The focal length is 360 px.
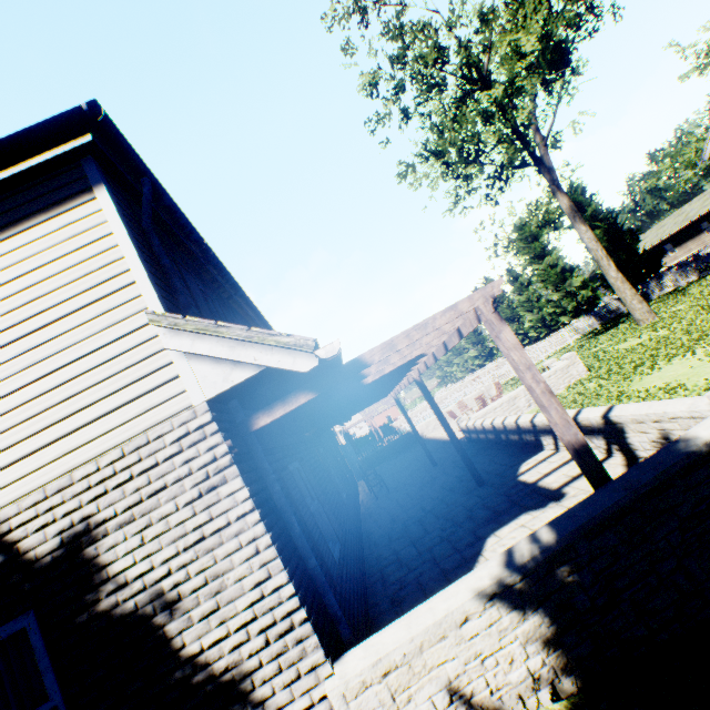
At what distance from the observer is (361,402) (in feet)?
28.3

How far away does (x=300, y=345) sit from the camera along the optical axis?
3471 mm

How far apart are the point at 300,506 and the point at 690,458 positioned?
14.1ft

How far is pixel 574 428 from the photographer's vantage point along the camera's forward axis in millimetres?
3725

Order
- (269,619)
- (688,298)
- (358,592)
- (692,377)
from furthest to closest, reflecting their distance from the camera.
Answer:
(688,298) > (692,377) > (358,592) > (269,619)

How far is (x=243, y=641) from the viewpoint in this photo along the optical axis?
10.2 ft

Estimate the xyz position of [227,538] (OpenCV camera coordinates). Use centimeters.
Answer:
(-117, 170, 328)

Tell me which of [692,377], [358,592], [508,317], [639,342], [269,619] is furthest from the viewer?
[508,317]

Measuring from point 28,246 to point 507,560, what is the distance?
232 inches

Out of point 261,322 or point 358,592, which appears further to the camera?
point 261,322

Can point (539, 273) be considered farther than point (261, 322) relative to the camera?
Yes

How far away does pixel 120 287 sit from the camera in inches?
149

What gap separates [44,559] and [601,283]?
1539 inches

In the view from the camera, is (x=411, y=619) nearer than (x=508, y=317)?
Yes

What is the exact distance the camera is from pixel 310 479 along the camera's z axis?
6.43 metres

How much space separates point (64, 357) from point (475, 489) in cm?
793

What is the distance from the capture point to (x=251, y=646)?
10.2 feet

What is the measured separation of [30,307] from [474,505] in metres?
7.76

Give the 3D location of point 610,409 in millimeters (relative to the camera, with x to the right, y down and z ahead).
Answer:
(4021, 863, 5582)

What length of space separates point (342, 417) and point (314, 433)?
3.14 ft

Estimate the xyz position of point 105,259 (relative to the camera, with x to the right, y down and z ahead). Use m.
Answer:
(-2.71, -1.04, 3.87)

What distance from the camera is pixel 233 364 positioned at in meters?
3.62

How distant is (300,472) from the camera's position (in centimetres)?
628
